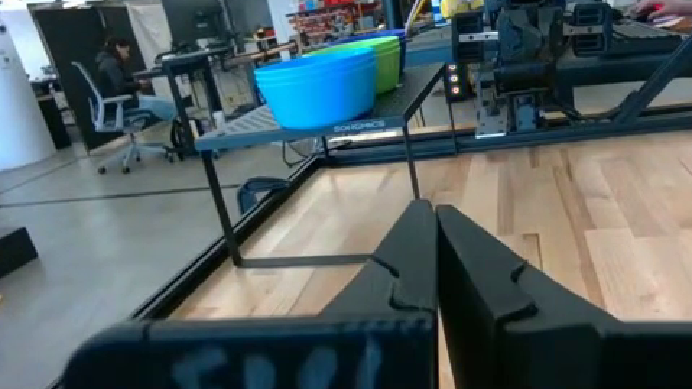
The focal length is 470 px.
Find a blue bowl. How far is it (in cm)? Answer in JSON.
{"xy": [317, 88], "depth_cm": 42.7}
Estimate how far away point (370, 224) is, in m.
0.508
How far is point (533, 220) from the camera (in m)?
0.443
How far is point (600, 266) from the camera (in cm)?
35.9
